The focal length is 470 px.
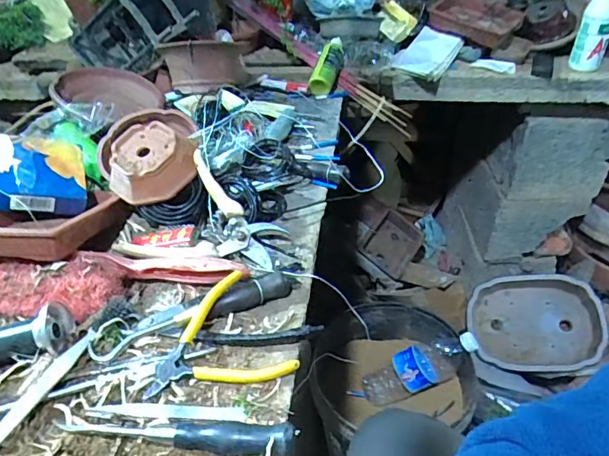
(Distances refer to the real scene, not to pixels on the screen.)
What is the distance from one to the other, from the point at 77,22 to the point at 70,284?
717 millimetres

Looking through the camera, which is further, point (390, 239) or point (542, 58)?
point (390, 239)

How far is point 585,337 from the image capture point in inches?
38.42

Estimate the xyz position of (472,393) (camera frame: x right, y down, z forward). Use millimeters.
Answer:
(296, 293, 846)

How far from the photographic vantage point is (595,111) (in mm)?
880

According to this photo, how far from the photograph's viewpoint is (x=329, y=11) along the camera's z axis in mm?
861

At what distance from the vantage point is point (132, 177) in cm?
50.8

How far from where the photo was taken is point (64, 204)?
0.507 m

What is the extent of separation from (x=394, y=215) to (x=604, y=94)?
1.753ft

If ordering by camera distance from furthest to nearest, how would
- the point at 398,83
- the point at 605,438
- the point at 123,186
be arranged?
the point at 398,83
the point at 123,186
the point at 605,438

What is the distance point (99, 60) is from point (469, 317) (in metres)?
0.894

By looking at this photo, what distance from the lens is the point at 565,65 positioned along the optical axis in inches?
33.68

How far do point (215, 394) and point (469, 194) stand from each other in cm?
99.5

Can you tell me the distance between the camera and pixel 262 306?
43.7 cm

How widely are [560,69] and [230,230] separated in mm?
706

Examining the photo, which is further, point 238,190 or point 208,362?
point 238,190

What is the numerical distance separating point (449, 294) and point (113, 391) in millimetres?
811

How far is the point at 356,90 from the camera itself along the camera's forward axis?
80.4 cm

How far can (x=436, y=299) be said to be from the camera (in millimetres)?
1031

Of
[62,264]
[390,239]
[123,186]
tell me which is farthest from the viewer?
[390,239]

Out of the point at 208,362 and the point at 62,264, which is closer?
the point at 208,362

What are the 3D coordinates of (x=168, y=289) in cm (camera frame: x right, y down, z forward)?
(-13.4, 6.1, 46.2)

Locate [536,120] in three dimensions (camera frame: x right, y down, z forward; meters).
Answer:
(0.431, -0.201, 0.894)
